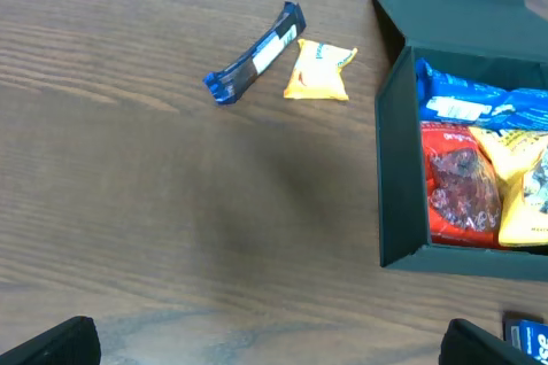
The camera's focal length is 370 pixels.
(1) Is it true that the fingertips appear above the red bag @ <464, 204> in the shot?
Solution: No.
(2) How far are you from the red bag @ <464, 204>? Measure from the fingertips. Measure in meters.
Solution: 0.276 meters.
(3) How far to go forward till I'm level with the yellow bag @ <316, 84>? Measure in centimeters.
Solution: 31.0 centimeters.
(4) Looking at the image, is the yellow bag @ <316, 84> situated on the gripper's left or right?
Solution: Right.
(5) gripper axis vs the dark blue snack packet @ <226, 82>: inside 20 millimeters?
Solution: No.
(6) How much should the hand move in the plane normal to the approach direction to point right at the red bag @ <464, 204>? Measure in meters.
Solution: Right by 0.166 meters, down by 0.063 meters.
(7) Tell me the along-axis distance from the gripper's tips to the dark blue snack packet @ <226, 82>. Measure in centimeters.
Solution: 29.9 centimeters.
